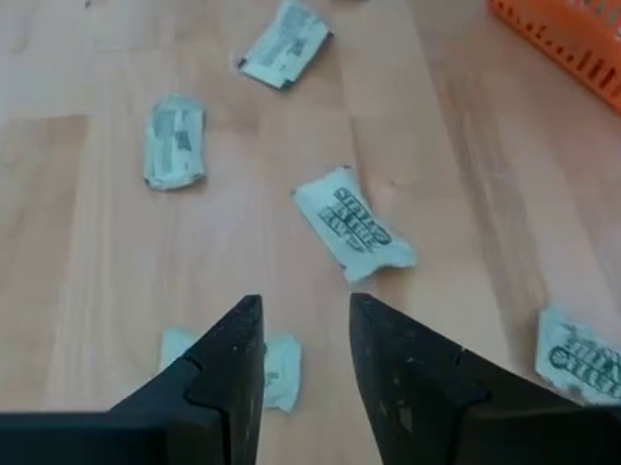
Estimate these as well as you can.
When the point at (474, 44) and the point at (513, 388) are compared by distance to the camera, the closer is the point at (513, 388).
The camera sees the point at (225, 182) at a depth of 220 millimeters.
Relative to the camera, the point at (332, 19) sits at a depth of 273 millimeters.
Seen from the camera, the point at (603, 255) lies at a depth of 209 millimeters.
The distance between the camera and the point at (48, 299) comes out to 191 millimeters.
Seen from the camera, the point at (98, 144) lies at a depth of 229 millimeters.
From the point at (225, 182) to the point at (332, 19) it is 128 millimeters.
